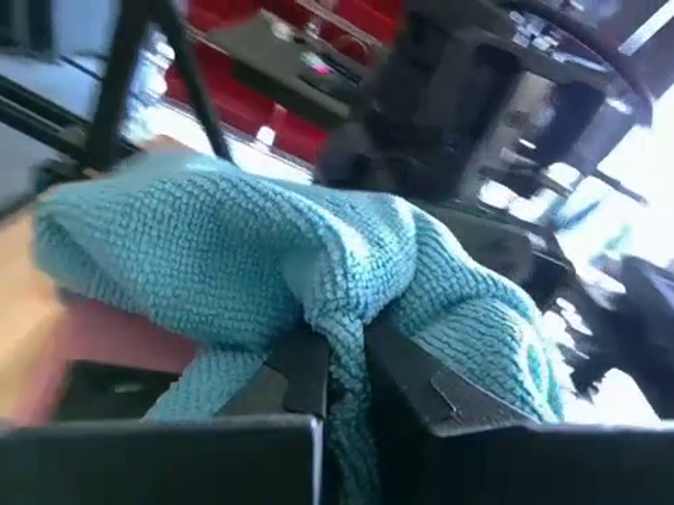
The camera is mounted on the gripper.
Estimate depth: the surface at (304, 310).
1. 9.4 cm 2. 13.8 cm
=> 1
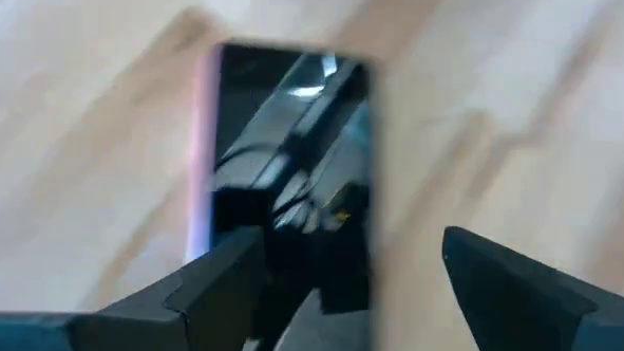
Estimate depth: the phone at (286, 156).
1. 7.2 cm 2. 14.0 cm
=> 2
